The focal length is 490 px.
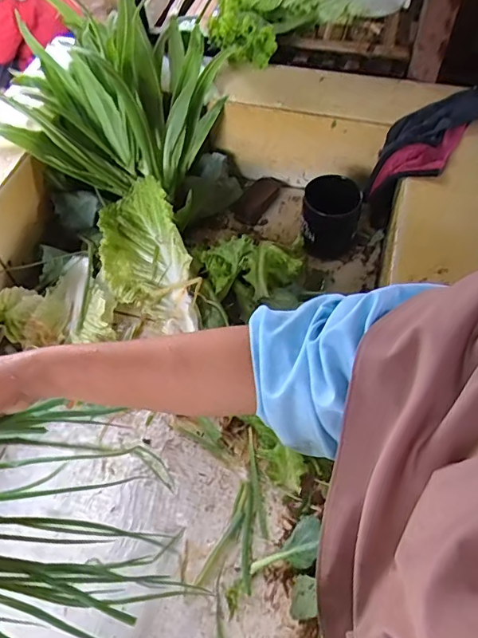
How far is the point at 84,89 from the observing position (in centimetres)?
67.3

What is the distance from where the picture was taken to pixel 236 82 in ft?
2.307

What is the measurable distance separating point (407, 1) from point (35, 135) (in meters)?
0.582

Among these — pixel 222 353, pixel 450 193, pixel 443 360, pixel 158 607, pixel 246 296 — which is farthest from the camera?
pixel 246 296

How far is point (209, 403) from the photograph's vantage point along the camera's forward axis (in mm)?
402

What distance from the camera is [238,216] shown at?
0.764 meters

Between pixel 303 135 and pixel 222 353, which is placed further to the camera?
pixel 303 135

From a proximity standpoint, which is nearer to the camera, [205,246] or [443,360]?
[443,360]

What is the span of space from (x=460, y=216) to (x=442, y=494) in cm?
38.8

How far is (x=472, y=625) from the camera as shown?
0.635ft

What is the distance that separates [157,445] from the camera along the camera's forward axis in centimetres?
57.6

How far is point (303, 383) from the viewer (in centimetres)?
35.9

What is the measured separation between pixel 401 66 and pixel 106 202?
18.13 inches

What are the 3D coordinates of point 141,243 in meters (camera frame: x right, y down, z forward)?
(-0.140, -0.108, 0.698)

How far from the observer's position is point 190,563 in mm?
503

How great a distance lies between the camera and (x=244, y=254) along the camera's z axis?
2.190 feet

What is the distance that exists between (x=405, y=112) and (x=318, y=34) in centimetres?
22.3

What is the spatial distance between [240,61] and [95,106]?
0.720ft

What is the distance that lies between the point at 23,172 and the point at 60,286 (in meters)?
0.158

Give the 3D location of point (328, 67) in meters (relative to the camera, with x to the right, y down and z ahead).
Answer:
(0.130, -0.366, 0.707)

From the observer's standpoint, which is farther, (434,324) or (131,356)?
(131,356)

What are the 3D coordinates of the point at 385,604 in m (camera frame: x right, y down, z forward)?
(0.086, 0.168, 0.287)

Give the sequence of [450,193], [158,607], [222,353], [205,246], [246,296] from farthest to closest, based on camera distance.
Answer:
[205,246] → [246,296] → [450,193] → [158,607] → [222,353]
